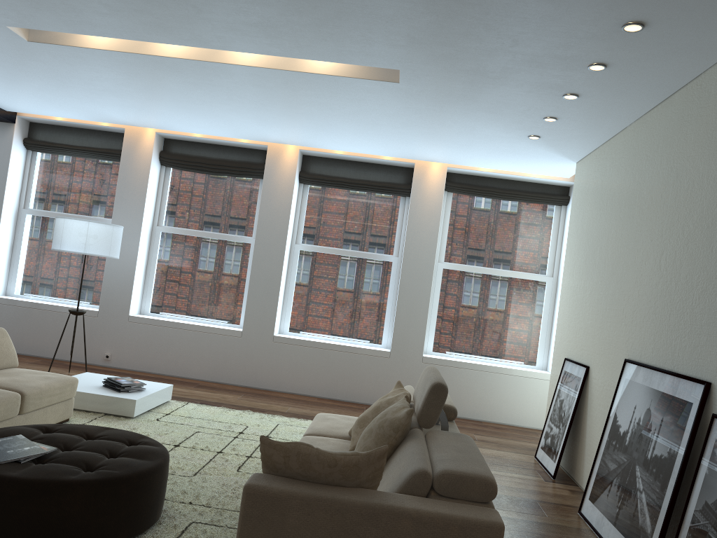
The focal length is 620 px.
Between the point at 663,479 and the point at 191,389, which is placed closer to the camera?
the point at 663,479

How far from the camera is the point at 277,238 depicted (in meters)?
7.68

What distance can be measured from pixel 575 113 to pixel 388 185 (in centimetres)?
318

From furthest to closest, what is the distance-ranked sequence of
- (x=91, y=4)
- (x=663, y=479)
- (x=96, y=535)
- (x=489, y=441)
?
(x=489, y=441) > (x=91, y=4) > (x=663, y=479) > (x=96, y=535)

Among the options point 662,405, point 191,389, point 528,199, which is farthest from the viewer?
point 528,199

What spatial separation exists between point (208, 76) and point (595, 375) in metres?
4.08

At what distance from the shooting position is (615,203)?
16.9 ft

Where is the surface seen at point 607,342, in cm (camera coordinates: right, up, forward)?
(197, -59, 493)

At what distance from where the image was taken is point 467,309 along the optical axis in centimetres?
785

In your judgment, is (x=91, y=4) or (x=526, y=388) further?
(x=526, y=388)

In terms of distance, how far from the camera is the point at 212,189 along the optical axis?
8.14m

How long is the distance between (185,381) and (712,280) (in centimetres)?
587

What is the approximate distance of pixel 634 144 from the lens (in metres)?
4.90

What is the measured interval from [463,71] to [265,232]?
3929 mm

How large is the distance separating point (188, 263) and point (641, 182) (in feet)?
18.2

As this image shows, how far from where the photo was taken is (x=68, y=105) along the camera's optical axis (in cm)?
699

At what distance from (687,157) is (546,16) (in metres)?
1.36

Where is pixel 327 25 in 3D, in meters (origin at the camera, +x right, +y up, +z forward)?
(-0.20, 1.53, 3.91)

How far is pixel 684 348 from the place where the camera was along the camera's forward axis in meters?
3.64

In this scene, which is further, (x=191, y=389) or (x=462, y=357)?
(x=462, y=357)

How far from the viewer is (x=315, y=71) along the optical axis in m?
4.84

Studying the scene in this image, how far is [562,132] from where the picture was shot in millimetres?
5506

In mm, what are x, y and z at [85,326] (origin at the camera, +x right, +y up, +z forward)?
(-3415, -723, 7775)
